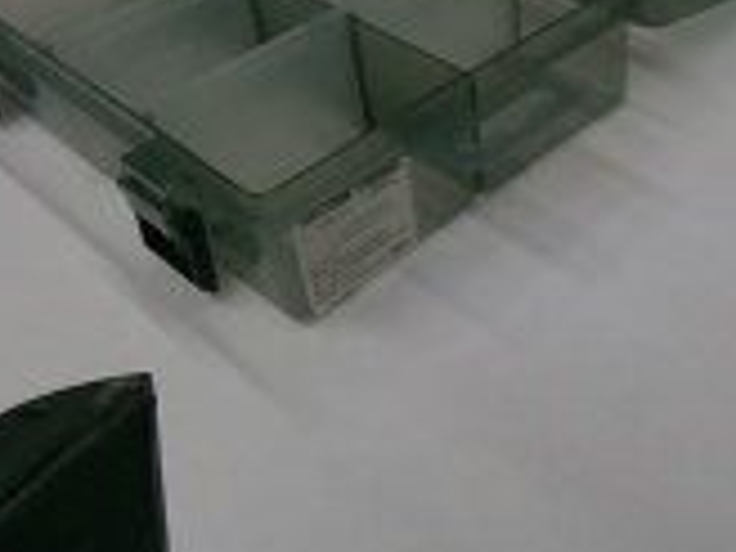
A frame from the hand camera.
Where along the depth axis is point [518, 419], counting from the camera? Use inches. 8.4 inches.
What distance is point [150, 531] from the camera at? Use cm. 8.7 centimeters.
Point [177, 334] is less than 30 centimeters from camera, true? Yes.
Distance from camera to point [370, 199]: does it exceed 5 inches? Yes.
